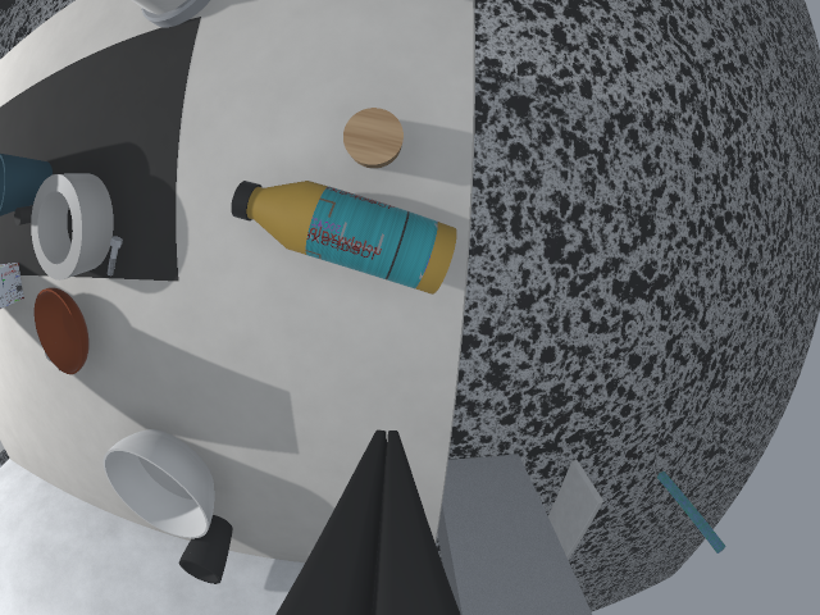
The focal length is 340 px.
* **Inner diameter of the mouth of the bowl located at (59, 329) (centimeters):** 10
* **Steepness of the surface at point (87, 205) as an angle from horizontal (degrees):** 90
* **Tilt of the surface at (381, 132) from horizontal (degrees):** 0
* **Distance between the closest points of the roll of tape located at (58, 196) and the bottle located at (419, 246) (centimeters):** 17
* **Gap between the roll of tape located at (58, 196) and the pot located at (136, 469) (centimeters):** 20
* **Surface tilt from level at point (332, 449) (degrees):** 0
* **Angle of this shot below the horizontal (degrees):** 72
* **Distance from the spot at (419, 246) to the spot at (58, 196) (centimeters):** 39
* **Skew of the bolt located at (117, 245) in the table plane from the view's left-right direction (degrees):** 61
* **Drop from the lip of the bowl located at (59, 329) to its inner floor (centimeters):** 3
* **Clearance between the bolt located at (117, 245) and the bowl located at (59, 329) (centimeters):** 7
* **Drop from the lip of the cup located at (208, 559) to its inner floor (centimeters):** 9
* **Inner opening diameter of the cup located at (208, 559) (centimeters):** 5
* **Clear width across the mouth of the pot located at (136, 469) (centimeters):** 16
